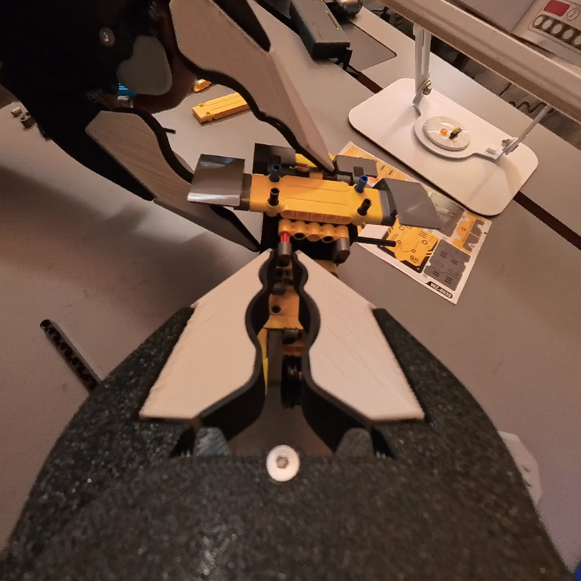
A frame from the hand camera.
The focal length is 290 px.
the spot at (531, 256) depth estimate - 31 cm.
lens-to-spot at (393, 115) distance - 38 cm.
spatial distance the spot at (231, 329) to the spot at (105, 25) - 13 cm.
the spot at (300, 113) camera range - 14 cm.
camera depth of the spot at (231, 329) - 9 cm.
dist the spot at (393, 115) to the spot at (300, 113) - 31 cm.
